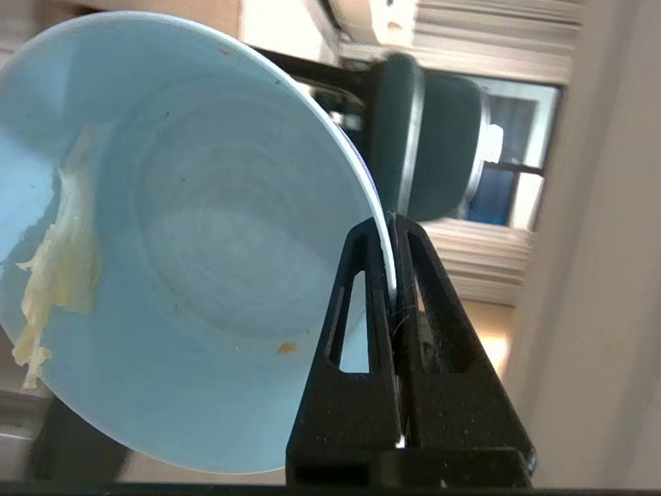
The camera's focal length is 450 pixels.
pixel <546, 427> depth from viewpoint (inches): 22.1
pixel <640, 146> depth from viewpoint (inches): 16.8
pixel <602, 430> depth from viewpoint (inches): 17.5
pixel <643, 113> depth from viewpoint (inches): 16.9
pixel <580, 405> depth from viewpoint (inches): 19.3
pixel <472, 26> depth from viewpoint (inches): 156.6
